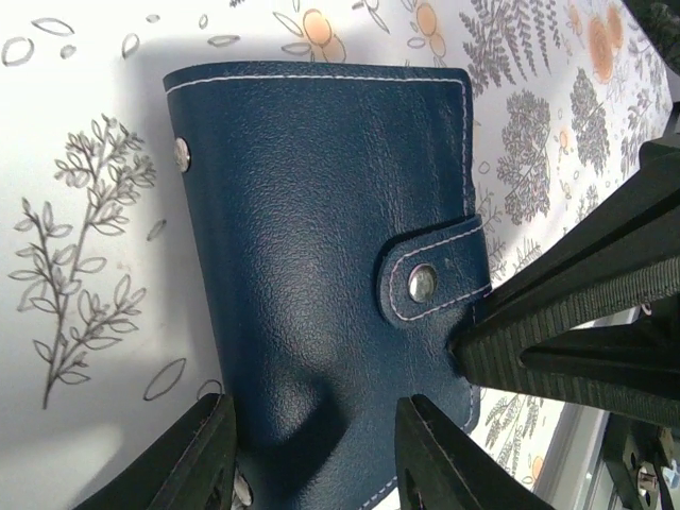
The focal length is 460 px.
Checking: how far is point (376, 45) from my camera right now? Round it. around 15 cm
What's the camera's distance to point (588, 141)? Round it. around 28 cm
What distance separates point (107, 216) from the camera? Round it. around 9 cm
What's the z-distance of point (540, 351) from the camera? Round it. around 13 cm
From where this photo was taken, how far away is point (383, 171)? Round it. around 11 cm
Can you tell how far point (26, 487) is from the camera? Round it. around 8 cm
